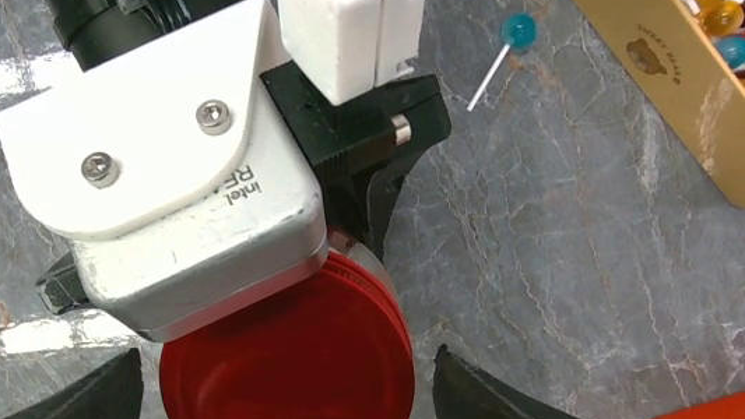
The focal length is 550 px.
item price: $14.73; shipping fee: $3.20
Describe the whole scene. A robot arm with a silver Intel camera and white and black parts reaches over a grey, marble-patterned surface, with a round red lid beneath it. A blue lollipop lies loose near the top, and a gold box holding colourful candies is in the top right corner. Part of an orange-red object shows at the bottom right, and dark gripper fingers are at the bottom edge.
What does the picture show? A robot arm with a camera is above a red-lidded container on a grey surface, near a lollipop and a gold box of candies.
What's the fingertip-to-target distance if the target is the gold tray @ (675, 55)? Roughly 20.5 centimetres.
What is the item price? The item price is $14.73.
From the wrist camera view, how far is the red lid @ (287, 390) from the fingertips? Roughly 1.6 centimetres.
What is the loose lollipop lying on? The grey marble-patterned surface.
